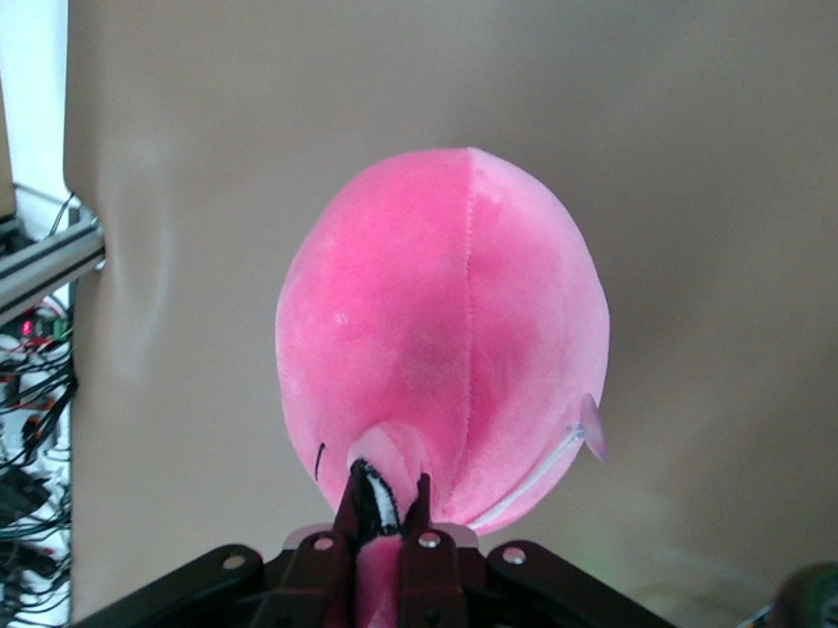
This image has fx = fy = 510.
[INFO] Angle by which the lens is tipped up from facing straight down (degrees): 31
